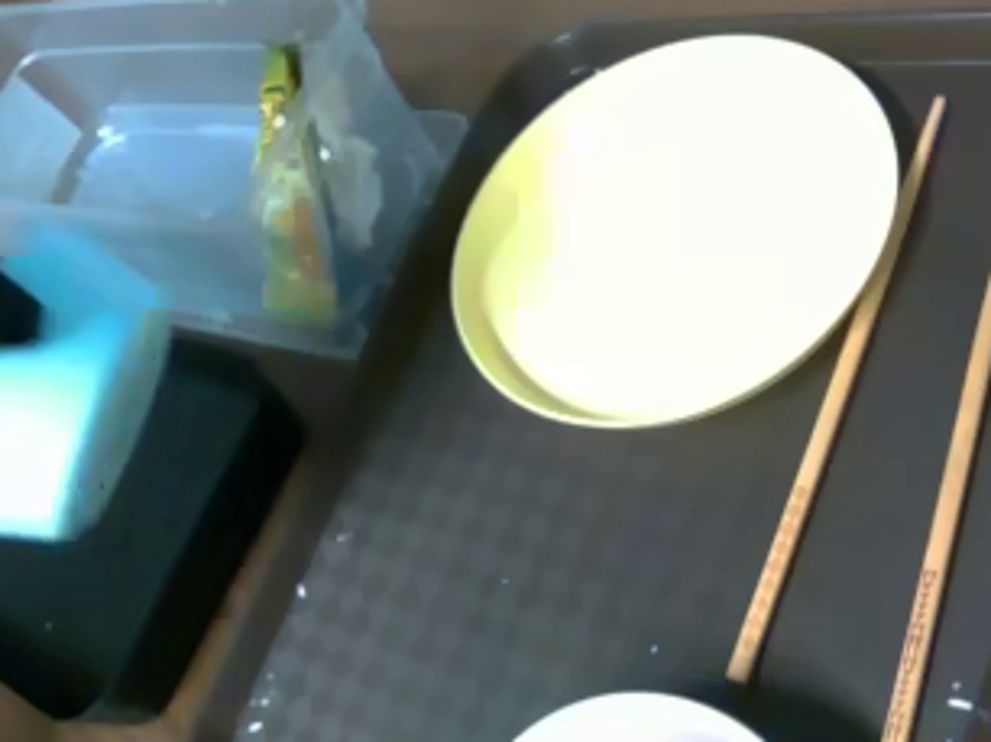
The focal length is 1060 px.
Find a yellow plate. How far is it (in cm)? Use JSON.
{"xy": [678, 218], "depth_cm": 43.6}
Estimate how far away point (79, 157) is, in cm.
67.6
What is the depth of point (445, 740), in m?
0.402
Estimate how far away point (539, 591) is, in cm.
40.6
